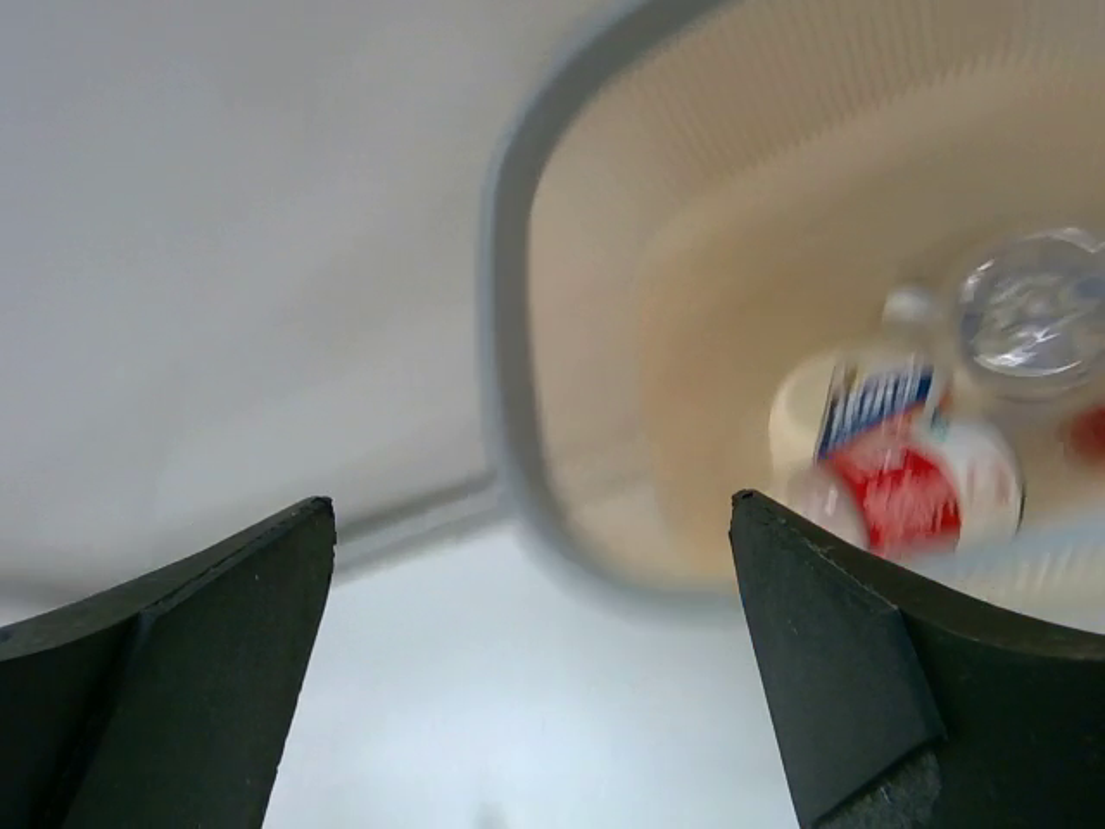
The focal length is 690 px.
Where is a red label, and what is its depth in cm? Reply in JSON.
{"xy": [907, 501], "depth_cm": 30.9}
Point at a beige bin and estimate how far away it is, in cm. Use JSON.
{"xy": [719, 189], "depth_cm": 33.7}
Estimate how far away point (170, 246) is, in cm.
35.2
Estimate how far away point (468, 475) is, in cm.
62.4
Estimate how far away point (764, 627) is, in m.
0.125
